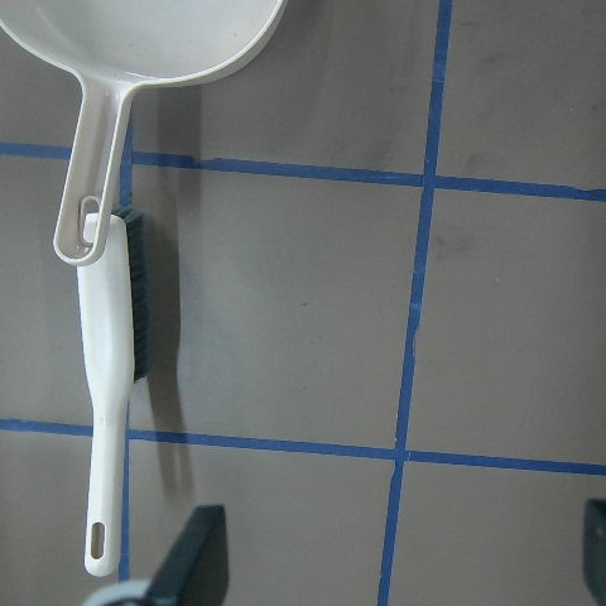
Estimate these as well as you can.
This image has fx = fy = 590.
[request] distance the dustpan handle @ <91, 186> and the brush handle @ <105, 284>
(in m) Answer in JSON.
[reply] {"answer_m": 0.076}
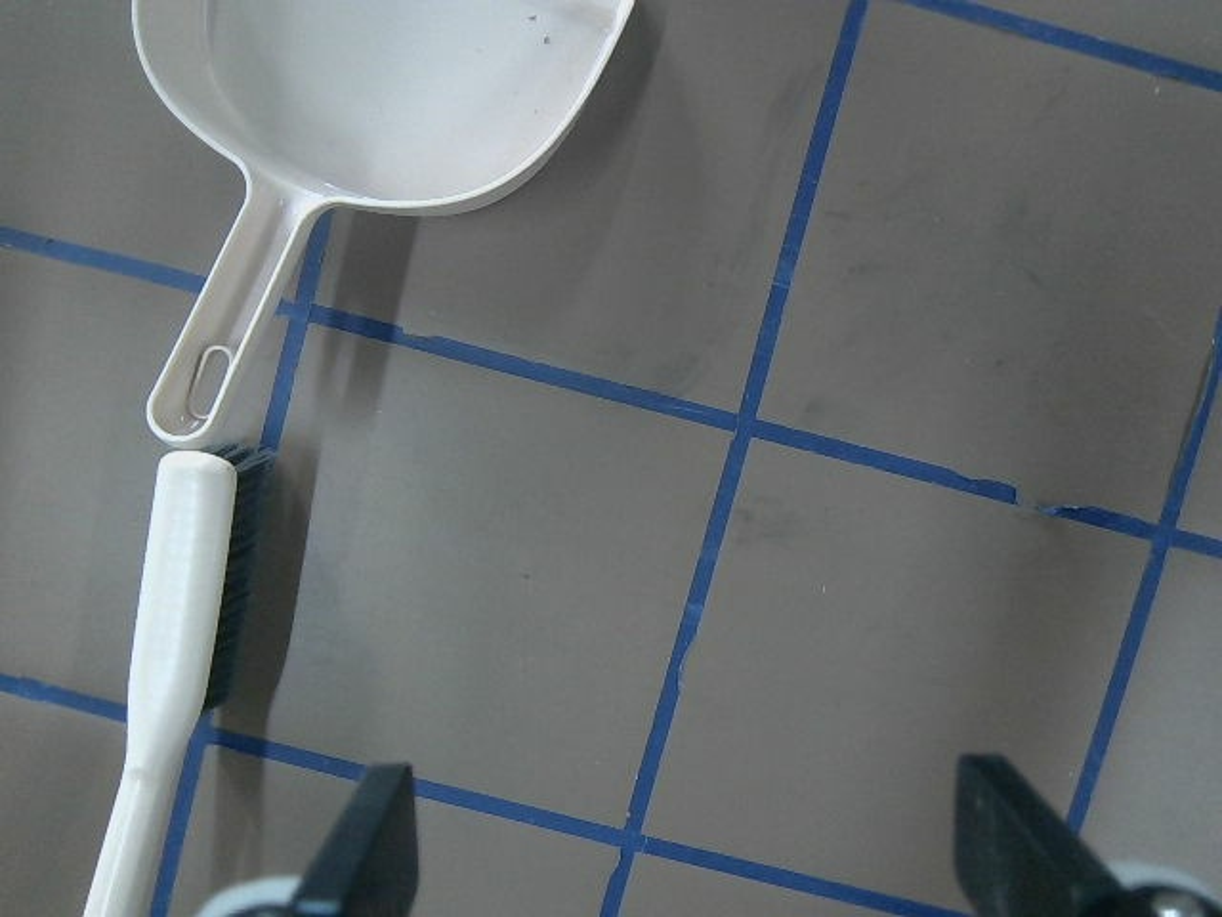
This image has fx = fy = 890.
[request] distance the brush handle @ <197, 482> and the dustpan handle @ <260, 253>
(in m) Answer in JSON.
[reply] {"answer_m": 0.113}
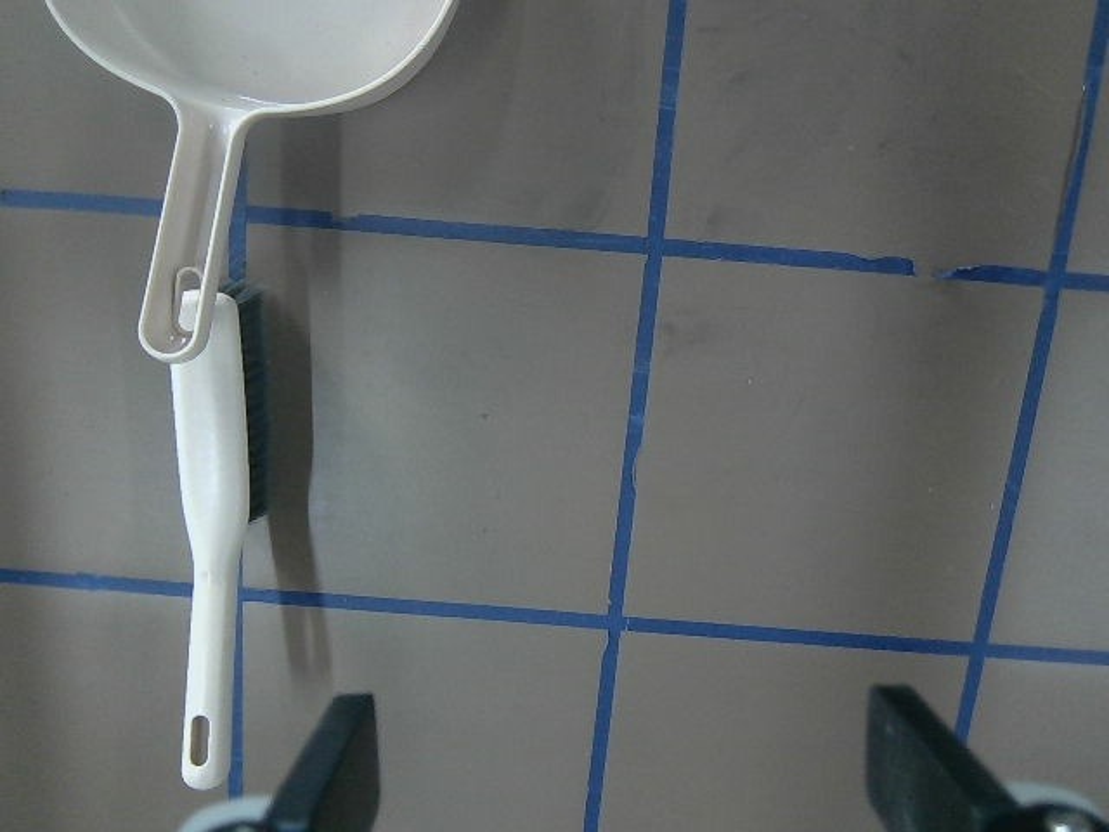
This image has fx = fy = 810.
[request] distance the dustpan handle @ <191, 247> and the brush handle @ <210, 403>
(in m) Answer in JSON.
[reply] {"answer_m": 0.086}
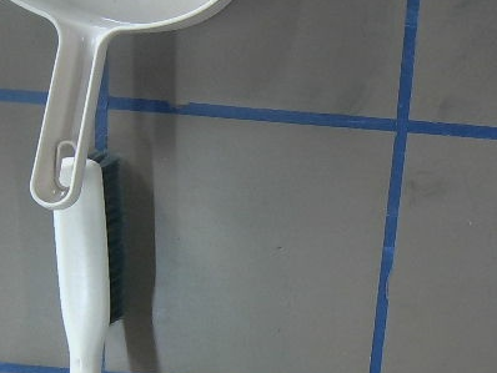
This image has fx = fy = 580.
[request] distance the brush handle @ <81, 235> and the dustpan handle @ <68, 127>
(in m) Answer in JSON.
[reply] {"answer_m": 0.083}
